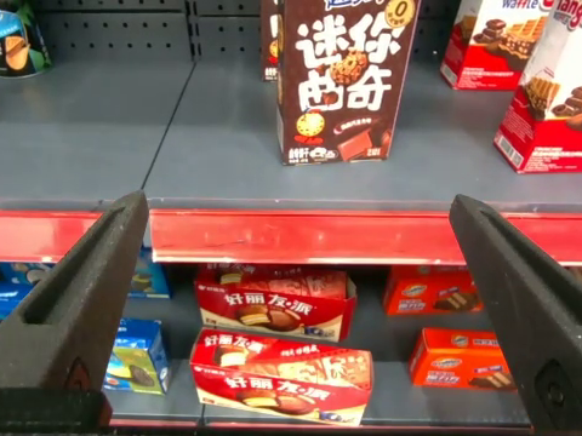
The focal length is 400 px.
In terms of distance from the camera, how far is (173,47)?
49.9 centimetres

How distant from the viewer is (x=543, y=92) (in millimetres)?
290

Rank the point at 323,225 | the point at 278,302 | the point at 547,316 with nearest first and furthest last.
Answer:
1. the point at 547,316
2. the point at 323,225
3. the point at 278,302

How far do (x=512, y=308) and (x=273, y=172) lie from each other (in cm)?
23.8

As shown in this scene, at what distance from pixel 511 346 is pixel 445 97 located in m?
0.38

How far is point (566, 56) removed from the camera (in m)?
0.27

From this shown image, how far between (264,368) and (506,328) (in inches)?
17.86

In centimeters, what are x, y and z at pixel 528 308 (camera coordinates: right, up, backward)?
(5.1, -2.0, -8.6)

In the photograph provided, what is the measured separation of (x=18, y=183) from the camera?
0.987 ft

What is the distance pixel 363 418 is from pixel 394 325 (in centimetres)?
16.5

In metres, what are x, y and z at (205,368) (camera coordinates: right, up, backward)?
(-0.112, -0.198, -0.508)

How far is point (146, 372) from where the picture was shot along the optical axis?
533mm

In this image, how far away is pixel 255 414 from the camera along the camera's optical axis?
551 mm

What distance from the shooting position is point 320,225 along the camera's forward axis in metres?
0.28

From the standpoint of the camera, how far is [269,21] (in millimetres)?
424

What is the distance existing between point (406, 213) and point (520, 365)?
0.20m

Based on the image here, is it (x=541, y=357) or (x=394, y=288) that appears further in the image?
(x=394, y=288)

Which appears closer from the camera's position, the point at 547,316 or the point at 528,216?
the point at 547,316

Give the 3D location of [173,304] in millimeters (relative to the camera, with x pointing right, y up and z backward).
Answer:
(-202, -149, -666)

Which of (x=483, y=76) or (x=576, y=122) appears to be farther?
(x=483, y=76)

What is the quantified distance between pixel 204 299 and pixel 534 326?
56.8cm

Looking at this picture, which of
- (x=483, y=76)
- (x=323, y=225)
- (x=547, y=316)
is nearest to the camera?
(x=547, y=316)

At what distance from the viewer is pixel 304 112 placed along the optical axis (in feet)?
0.96
